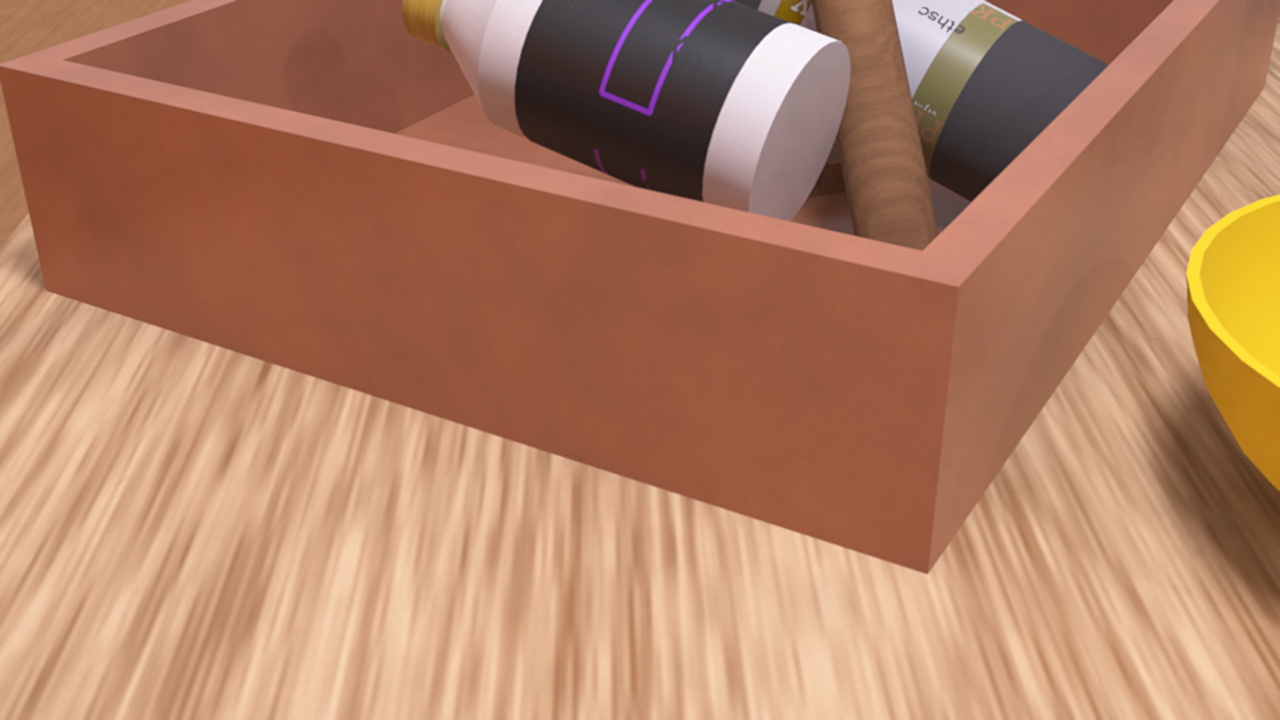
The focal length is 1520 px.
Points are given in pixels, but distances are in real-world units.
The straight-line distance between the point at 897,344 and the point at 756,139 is 0.10 m.
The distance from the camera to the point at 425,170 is 0.38 m.
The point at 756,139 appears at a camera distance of 0.42 m.
